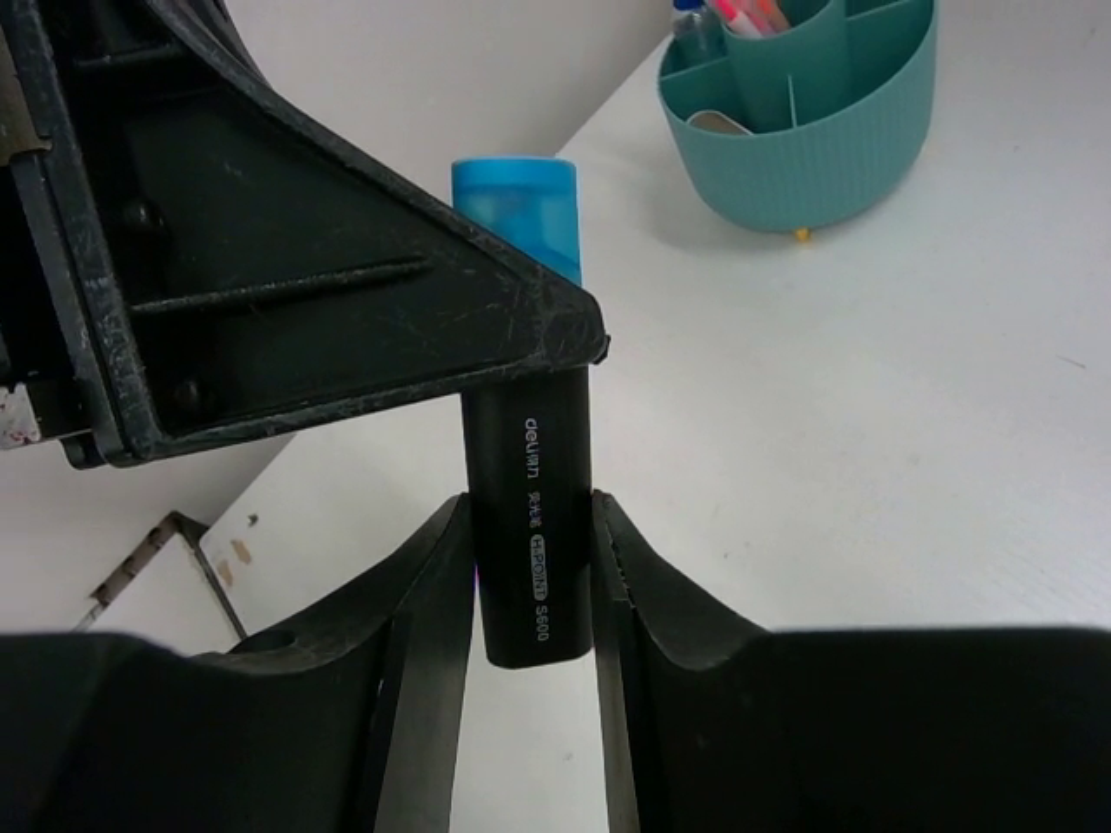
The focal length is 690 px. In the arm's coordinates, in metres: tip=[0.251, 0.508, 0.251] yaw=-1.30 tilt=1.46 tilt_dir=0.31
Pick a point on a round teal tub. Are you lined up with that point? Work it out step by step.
Round teal tub: pixel (816, 165)
Where the gripper would land if lowered vertically: (534, 509)
Error right in the picture ≈ 0.095 m
Error up in the picture ≈ 0.245 m
Picture right, in the arm's axes = (cos(yaw), sin(yaw)) = (cos(-1.30), sin(-1.30)) = (0.267, -0.964)
Picture up, in the arm's axes = (-sin(yaw), cos(yaw)) = (0.964, 0.267)
Move = error right × picture right + error up × picture up = 0.095 × (0.267, -0.964) + 0.245 × (0.964, 0.267) = (0.262, -0.026) m
Target = tip + move = (0.251, 0.508) + (0.262, -0.026) = (0.513, 0.482) m
Length of the move = √(0.262² + (-0.026)²) = 0.263 m
Lined up (within 0.02 m)? 0.263 ≥ 0.02, so no
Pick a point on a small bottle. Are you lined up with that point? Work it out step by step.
Small bottle: pixel (691, 25)
Where the gripper would land if lowered vertically: (534, 509)
Error right in the picture ≈ 0.051 m
Error up in the picture ≈ 0.342 m
Picture right, in the arm's axes = (cos(yaw), sin(yaw)) = (cos(-1.30), sin(-1.30)) = (0.267, -0.964)
Picture up, in the arm's axes = (-sin(yaw), cos(yaw)) = (0.964, 0.267)
Move = error right × picture right + error up × picture up = 0.051 × (0.267, -0.964) + 0.342 × (0.964, 0.267) = (0.343, 0.042) m
Target = tip + move = (0.251, 0.508) + (0.343, 0.042) = (0.594, 0.550) m
Length of the move = √(0.343² + 0.042²) = 0.346 m
Lined up (within 0.02 m)? 0.346 ≥ 0.02, so no
